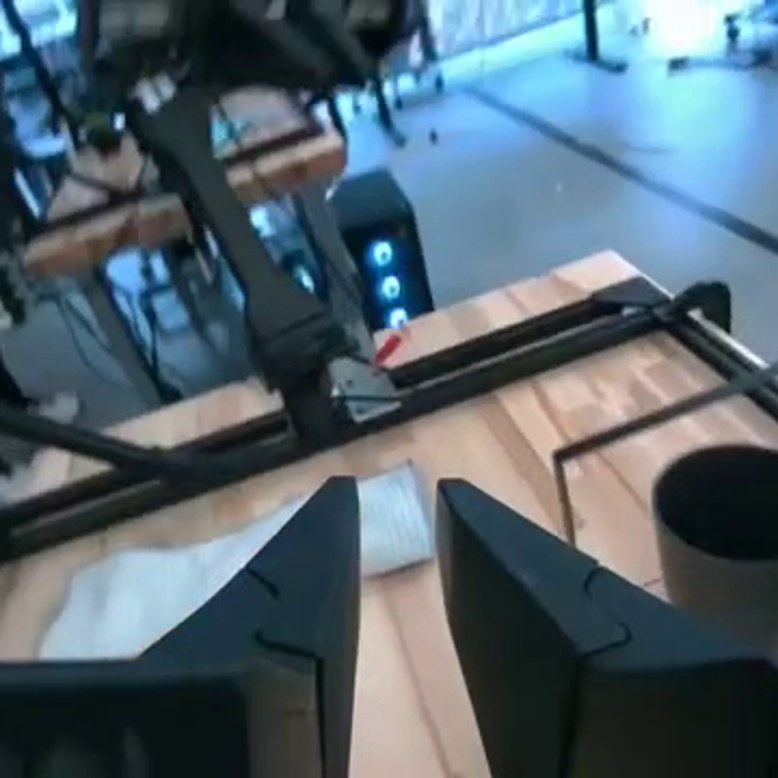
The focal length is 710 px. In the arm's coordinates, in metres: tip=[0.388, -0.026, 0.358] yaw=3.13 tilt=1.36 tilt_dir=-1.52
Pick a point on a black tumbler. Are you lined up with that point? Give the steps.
Black tumbler: pixel (746, 508)
Where the gripper would land if lowered straight down: below the picture
Gap right in the picture ≈ 0.137 m
Gap up in the picture ≈ 0.184 m
Picture right, in the arm's axes = (cos(yaw), sin(yaw)) = (cos(3.13), sin(3.13)) = (-1.000, 0.012)
Picture up, in the arm's axes = (-sin(yaw), cos(yaw)) = (-0.012, -1.000)
Move = gap right × picture right + gap up × picture up = 0.137 × (-1.000, 0.012) + 0.184 × (-0.012, -1.000) = (-0.139, -0.182) m
Target = tip + move = (0.388, -0.026) + (-0.139, -0.182) = (0.249, -0.208) m
Length of the move = √((-0.139)² + (-0.182)²) = 0.229 m
Lined up (within 0.02 m)? 0.229 ≥ 0.02, so no
